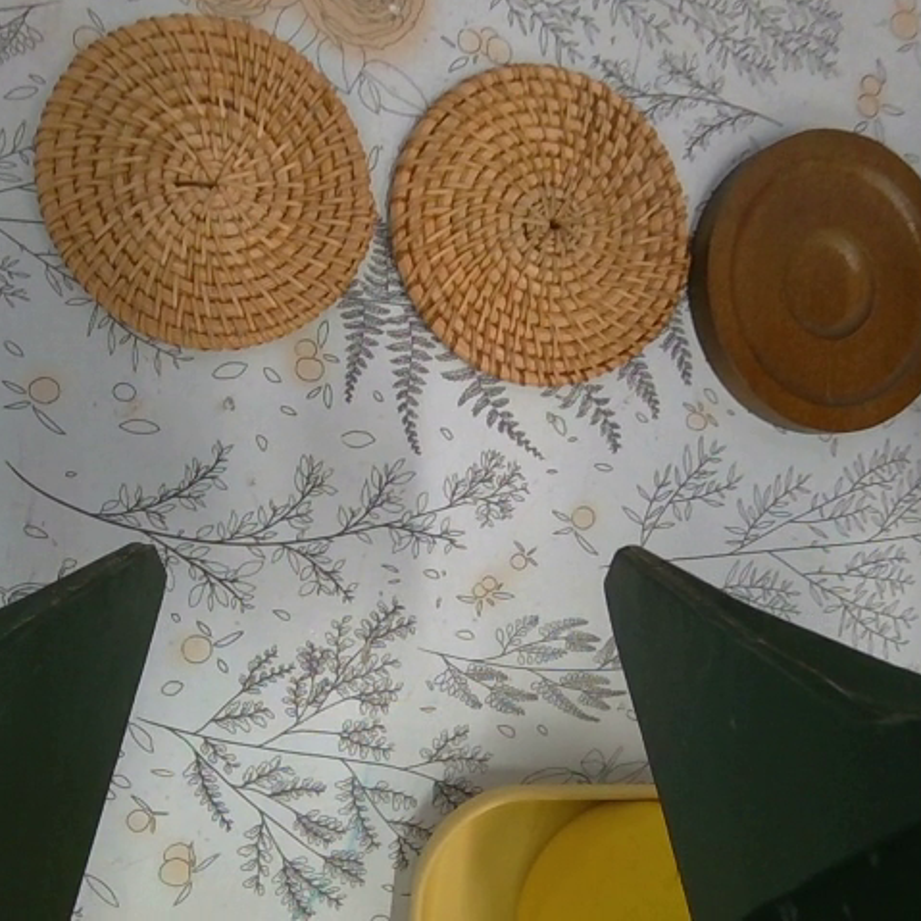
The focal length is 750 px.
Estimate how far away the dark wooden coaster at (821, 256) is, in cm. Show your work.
True size ≈ 10.7 cm
Edges: (822, 131), (822, 429)
Size in the image = 429 - 131 = 298 px
Distance = focal length · true size / size in the image = 750 · 10.7 / 298 = 26.9 cm
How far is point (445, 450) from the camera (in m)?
0.25
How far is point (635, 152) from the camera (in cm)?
25.3
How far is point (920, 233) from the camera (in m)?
0.28
